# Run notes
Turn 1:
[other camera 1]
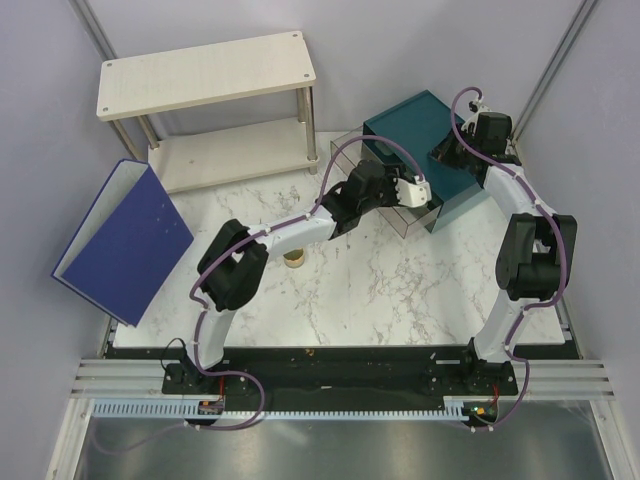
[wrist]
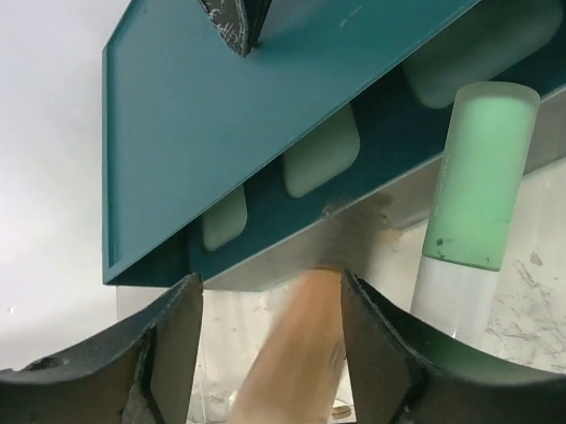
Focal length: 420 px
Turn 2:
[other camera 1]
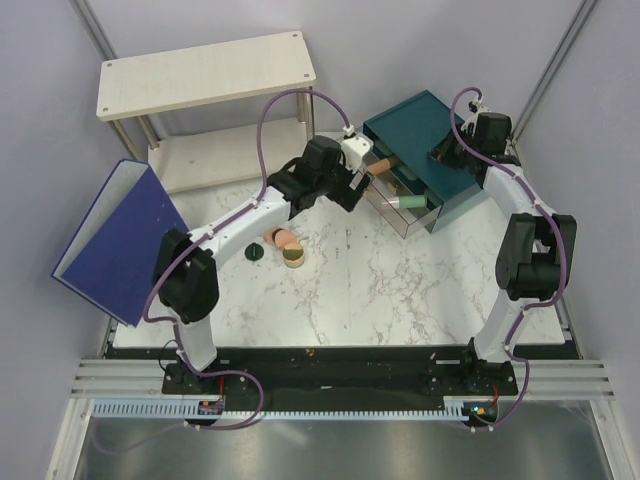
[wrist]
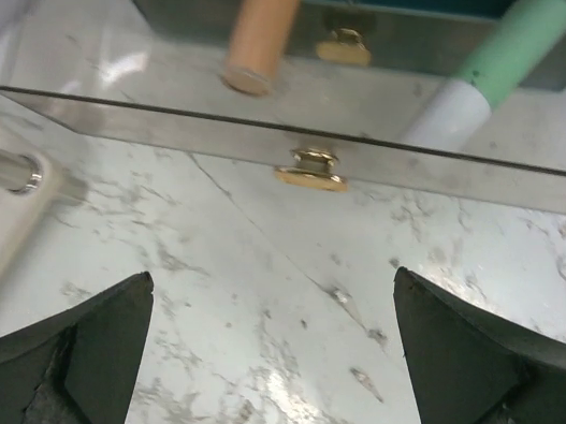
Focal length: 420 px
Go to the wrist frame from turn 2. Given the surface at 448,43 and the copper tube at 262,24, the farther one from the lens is the surface at 448,43.
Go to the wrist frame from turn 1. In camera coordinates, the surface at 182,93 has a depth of 269 mm.
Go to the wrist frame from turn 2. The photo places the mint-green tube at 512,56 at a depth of 225 mm.
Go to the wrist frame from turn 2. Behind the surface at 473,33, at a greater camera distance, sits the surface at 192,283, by 66 mm.
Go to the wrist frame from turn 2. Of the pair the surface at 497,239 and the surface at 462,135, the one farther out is the surface at 497,239.
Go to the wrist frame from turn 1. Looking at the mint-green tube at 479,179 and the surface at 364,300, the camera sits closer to the surface at 364,300.
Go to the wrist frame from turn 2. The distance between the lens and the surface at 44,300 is 353 mm.
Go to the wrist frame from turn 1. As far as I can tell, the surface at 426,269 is 173 mm from the camera.
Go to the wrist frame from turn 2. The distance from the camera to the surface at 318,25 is 301 mm.
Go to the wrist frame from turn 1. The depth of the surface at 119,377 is 69 mm.
